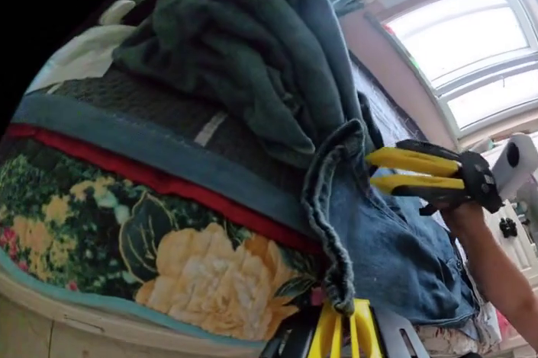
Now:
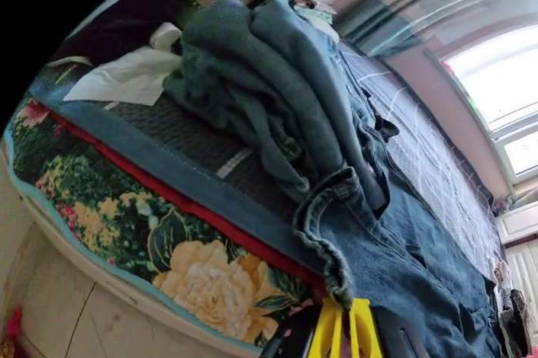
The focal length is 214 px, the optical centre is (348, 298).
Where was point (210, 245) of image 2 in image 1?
[206, 231]
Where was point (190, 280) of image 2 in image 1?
[189, 282]
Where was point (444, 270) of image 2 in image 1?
[417, 226]
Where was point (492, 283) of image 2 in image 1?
[452, 234]
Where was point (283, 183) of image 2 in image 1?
[274, 147]
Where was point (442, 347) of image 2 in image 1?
[434, 300]
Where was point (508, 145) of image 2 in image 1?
[451, 102]
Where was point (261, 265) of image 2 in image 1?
[270, 245]
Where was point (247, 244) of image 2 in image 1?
[250, 222]
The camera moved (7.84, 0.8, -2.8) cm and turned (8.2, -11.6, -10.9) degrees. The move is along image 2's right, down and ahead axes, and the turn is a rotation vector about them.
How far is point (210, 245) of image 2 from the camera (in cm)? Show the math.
Match in image 1: (206, 231)
Lens distortion: too large to triangulate
Depth by eye ≈ 20.3 cm
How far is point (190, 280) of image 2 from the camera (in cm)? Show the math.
Match in image 1: (189, 282)
Lens distortion: too large to triangulate
Depth by eye ≈ 19.5 cm
